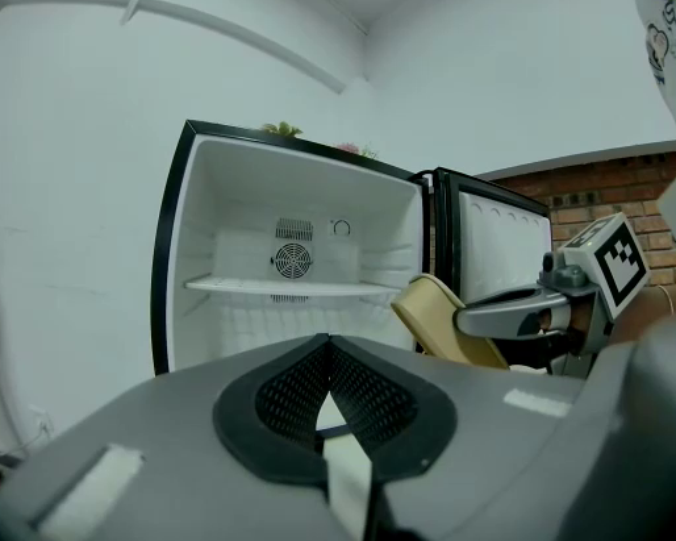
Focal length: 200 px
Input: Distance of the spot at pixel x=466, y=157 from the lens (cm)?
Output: 62.8
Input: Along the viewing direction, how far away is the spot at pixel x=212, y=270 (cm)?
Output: 36.6
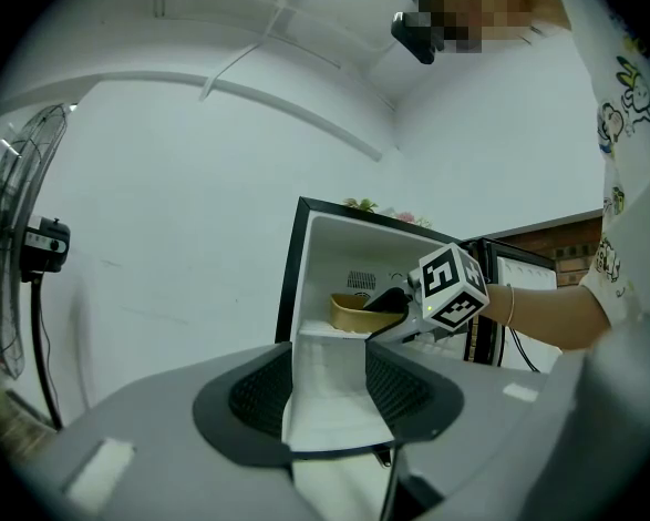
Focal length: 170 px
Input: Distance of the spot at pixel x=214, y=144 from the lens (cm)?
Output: 61.9
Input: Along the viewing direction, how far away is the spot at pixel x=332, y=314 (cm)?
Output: 33.4
